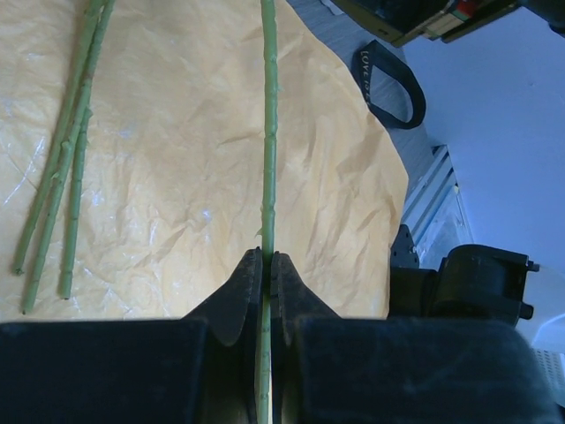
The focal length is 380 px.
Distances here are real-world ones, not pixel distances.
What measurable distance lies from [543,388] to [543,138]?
0.64 m

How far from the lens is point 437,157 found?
60.2cm

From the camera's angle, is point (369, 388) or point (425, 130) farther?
point (425, 130)

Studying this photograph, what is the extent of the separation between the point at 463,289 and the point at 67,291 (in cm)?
31.6

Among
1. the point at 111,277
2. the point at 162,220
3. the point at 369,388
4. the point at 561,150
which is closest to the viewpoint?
the point at 369,388

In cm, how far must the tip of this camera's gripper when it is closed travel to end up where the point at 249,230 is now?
15.3

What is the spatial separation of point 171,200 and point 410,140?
38.7 cm

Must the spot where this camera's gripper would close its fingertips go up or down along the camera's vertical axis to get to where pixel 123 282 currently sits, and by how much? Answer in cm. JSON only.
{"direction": "down", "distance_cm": 2.5}

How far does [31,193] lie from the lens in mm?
198

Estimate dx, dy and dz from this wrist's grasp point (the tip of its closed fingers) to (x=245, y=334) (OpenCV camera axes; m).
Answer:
(0.000, 0.007, -0.069)

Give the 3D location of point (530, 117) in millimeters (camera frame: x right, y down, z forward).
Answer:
(349, -133, 544)

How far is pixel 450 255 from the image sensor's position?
38.1 cm

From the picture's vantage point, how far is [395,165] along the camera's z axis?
394mm

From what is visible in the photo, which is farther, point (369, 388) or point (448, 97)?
point (448, 97)

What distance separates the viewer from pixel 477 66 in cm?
54.1

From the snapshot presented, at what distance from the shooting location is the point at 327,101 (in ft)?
1.14

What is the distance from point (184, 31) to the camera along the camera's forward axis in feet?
0.90

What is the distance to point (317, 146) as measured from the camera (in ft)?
1.13

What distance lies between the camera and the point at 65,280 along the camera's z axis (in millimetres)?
208

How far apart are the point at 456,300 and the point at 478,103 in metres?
0.35

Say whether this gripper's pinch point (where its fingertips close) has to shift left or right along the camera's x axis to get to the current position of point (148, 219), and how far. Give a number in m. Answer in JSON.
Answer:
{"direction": "left", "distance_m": 0.079}

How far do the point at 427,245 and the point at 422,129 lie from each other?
171 millimetres

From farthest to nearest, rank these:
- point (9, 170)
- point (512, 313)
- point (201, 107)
point (512, 313) > point (201, 107) > point (9, 170)

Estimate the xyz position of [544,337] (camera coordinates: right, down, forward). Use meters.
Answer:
(0.215, 0.104, 0.317)

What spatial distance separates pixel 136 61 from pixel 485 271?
335 mm

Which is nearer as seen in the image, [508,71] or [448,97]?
[508,71]

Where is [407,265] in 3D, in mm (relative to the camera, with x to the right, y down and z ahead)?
(158, 68, 487)
